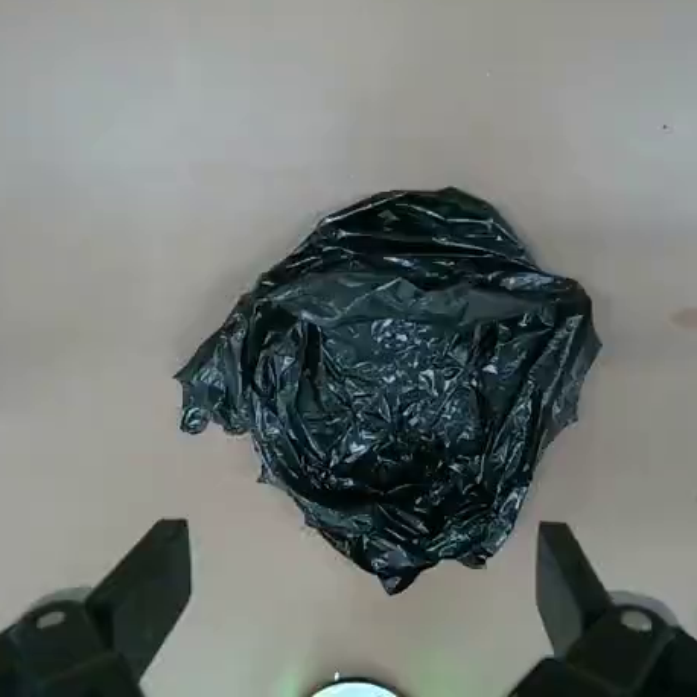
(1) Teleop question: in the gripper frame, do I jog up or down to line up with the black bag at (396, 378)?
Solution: down
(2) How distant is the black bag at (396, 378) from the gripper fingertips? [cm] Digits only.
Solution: 44.4
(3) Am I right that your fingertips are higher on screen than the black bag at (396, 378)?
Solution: no
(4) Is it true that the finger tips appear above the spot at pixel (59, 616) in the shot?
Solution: yes
